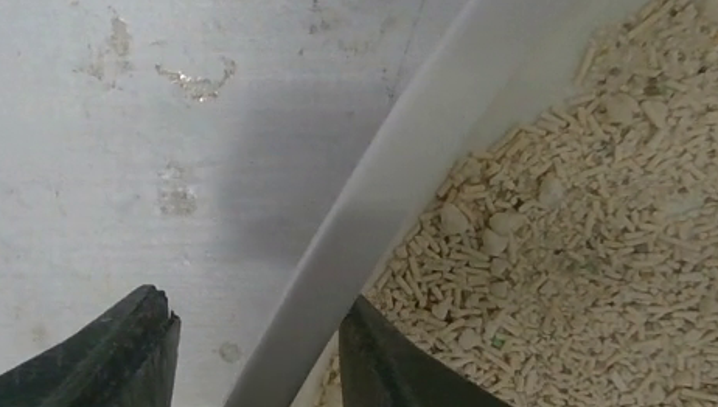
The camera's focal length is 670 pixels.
the surface at 465,160 z-depth: 161 millimeters
depth reading for the surface at 454,258: 168 millimeters
the surface at 30,384-to-surface at 603,359 depth gap: 91 millimeters
3D distance between the surface at 465,160 and the surface at 454,258: 24 millimeters
